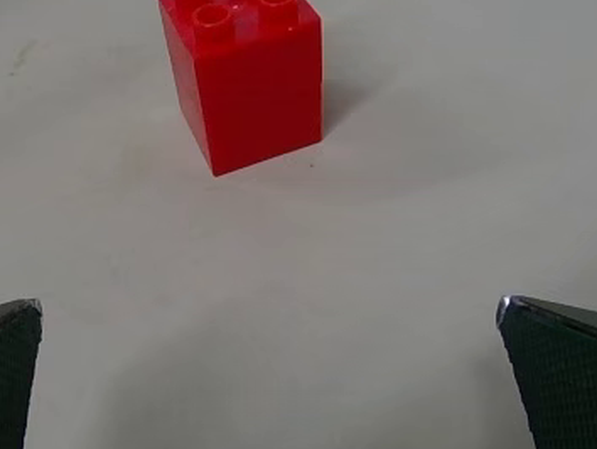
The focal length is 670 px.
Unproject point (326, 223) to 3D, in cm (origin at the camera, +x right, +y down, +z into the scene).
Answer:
(0.6, 0.0, 14.8)

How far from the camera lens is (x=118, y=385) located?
0.12 metres

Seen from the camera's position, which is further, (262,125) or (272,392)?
(262,125)

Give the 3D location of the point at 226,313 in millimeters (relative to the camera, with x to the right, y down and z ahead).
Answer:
(-14, 18, 133)

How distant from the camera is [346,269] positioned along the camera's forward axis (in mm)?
140

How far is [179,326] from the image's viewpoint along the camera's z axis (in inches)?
5.15

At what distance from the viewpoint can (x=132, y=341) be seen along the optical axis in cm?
12.8

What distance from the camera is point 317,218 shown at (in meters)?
0.15

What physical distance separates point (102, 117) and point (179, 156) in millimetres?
27

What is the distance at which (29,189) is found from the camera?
15.8 centimetres

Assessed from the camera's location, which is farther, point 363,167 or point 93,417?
point 363,167

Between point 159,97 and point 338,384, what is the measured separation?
0.313 ft

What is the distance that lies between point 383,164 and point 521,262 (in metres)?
0.04

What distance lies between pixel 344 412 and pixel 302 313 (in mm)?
22

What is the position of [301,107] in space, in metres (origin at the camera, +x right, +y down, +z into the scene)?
(0.000, -0.027, 0.158)

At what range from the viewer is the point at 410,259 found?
14.1 centimetres

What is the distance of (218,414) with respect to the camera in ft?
0.39

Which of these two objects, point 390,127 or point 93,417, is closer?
point 93,417

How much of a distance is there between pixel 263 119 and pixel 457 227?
0.161 feet

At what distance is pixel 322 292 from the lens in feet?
0.45
